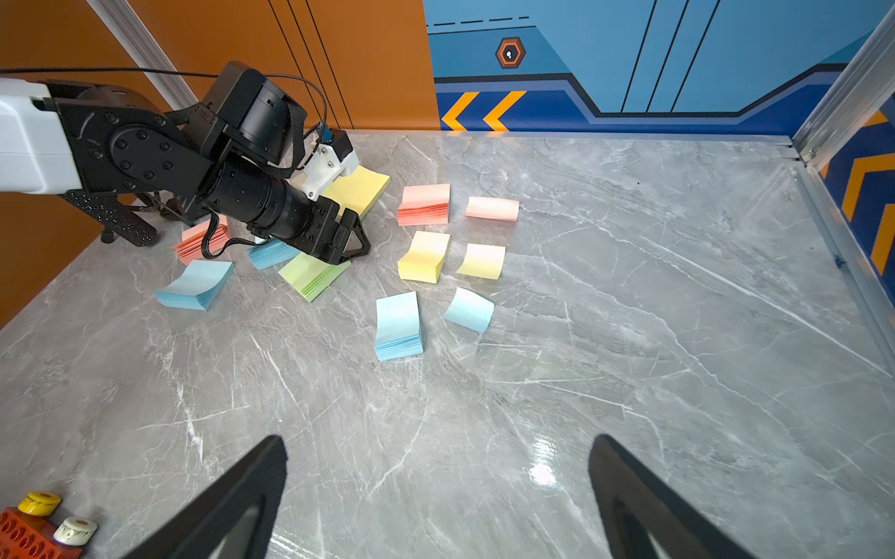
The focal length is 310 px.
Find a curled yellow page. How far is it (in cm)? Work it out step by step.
Position in the image: (483, 262)
Endpoints: (465, 257), (502, 263)
Span in pixels = √((502 - 465)² + (263 - 257)²) = 37 px
Real span ≈ 5.1 cm
Distance from the camera = focal length · real span / span in pixels = 310 · 5.1 / 37 = 42.7 cm
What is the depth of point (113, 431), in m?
0.367
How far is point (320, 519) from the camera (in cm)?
29.0
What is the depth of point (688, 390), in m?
0.302
